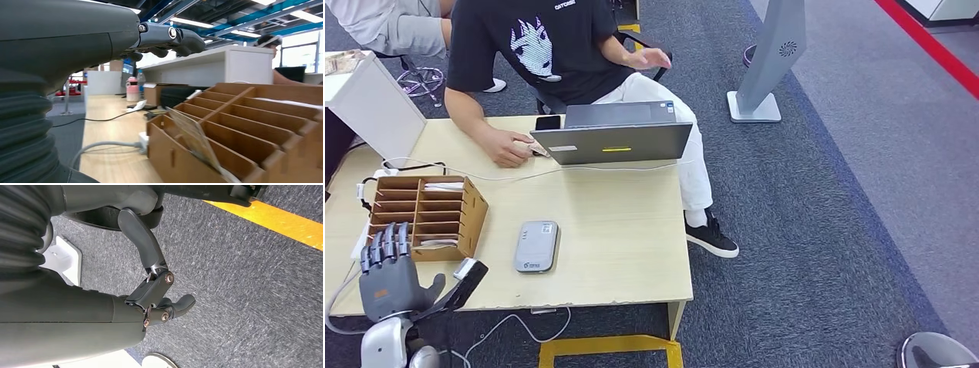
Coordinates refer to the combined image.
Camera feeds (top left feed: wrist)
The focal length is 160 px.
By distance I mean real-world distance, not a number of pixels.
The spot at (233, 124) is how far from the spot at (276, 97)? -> 3.1 in
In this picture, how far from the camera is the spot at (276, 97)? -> 8.9 in
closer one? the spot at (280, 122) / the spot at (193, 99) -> The spot at (280, 122)
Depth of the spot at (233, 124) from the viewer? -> 8.1 in
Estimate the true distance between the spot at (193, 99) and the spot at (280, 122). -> 6.4 in
